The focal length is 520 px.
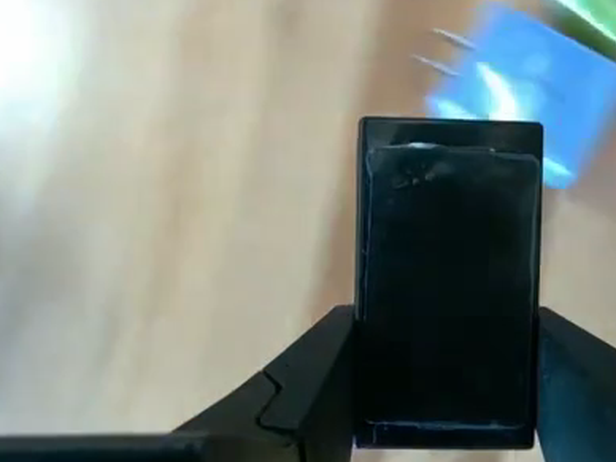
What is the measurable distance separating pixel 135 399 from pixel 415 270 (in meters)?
0.174

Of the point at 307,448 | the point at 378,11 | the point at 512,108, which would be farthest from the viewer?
the point at 378,11

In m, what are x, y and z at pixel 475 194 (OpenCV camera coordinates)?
(0.030, -0.007, 0.090)

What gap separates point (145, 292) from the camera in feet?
0.758

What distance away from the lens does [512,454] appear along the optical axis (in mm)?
184

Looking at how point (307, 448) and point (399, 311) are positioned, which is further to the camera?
point (399, 311)

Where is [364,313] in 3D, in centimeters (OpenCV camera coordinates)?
(1.0, 1.5, 9.3)

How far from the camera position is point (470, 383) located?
8.9 centimetres

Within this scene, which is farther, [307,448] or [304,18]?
[304,18]

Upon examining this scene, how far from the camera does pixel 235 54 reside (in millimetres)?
234

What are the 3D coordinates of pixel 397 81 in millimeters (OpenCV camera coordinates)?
(38, -62, 214)

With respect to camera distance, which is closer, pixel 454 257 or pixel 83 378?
pixel 454 257

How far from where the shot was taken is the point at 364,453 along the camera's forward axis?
19.9cm

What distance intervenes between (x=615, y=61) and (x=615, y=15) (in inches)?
0.63

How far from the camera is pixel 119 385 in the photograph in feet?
0.751

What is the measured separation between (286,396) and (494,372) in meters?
0.041

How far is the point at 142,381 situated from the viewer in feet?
0.743

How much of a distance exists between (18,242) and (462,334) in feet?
0.730

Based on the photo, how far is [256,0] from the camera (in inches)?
9.23

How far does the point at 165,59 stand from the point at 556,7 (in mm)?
165

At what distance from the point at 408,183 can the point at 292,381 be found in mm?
41

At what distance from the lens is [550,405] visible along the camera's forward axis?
0.082 m

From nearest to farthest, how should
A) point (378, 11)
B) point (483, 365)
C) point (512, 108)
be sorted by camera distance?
point (483, 365), point (512, 108), point (378, 11)
